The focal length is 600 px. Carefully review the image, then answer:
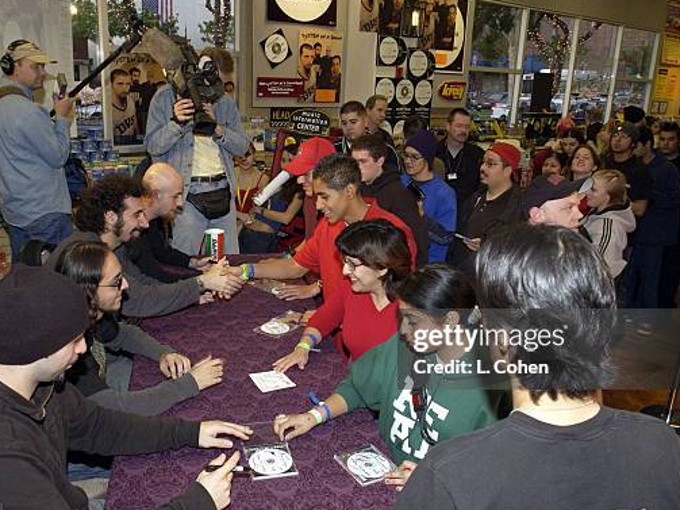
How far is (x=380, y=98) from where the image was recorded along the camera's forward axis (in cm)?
603

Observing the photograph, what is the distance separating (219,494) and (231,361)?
34.9 inches

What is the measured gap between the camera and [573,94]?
11245 millimetres

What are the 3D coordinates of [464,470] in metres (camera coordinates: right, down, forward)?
(0.20, 0.35, 0.96)

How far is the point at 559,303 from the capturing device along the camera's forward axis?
1011 mm

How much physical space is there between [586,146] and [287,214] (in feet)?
8.42

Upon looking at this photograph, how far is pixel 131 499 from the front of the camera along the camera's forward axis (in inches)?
64.9

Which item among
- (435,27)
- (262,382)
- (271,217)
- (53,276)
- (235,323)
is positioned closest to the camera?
(53,276)

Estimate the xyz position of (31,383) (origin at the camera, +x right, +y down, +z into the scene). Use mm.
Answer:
(-792, 330, 1508)

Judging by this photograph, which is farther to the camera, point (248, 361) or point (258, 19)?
point (258, 19)

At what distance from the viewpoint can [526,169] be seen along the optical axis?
7725mm

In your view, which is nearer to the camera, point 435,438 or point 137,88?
point 435,438

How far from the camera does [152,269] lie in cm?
349

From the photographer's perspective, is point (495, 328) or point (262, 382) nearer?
point (495, 328)

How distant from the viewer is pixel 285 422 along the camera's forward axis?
193 cm

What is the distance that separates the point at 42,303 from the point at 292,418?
2.86ft

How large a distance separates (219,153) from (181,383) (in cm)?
261

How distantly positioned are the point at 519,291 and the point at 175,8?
5814 millimetres

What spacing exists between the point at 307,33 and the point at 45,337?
6007 millimetres

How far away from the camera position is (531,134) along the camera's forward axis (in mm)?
9782

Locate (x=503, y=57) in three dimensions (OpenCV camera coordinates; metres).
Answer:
(2.63, -3.18, 9.69)

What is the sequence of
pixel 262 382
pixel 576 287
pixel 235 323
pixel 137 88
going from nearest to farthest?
pixel 576 287
pixel 262 382
pixel 235 323
pixel 137 88

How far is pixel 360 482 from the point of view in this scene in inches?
68.1
